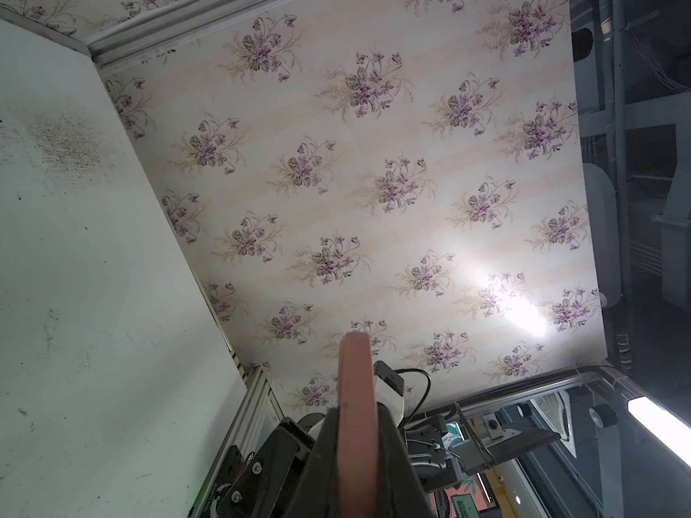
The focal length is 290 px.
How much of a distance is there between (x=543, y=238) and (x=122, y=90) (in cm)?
102.3

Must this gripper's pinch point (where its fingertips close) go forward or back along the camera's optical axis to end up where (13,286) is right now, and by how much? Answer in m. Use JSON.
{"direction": "forward", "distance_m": 0.244}

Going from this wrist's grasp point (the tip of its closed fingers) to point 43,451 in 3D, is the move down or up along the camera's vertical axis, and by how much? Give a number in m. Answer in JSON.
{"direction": "down", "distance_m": 0.139}

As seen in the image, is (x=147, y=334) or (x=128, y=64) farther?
(x=128, y=64)

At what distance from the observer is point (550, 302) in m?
0.767

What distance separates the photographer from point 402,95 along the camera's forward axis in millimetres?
635

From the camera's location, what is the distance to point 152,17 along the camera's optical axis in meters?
0.565

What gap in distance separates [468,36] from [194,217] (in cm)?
71.9

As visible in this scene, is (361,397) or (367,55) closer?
(361,397)

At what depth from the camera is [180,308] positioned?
583mm

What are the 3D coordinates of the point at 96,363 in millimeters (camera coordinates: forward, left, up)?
(401, 328, -129)

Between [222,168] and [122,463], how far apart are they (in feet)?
1.726

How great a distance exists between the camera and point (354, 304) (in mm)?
777

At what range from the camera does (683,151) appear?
162.7 centimetres

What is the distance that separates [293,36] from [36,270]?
0.567 metres

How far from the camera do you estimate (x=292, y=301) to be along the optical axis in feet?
2.536

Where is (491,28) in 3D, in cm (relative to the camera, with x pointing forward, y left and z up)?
(59.7, -31.1, 45.7)

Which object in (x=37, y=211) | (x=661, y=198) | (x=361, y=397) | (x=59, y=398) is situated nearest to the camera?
(x=361, y=397)

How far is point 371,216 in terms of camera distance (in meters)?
0.713

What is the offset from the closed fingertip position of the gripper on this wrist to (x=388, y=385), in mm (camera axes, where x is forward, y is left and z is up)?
(133, -31, -43)

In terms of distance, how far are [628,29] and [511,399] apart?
7.692 feet

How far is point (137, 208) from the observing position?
549 mm

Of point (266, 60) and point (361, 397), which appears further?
point (266, 60)

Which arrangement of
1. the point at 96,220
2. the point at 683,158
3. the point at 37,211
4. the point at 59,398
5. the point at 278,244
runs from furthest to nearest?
1. the point at 683,158
2. the point at 278,244
3. the point at 96,220
4. the point at 37,211
5. the point at 59,398

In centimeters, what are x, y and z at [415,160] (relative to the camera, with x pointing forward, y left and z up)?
(67.6, -16.6, 21.8)

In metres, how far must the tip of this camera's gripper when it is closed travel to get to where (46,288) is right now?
0.457

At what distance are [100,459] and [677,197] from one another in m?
2.766
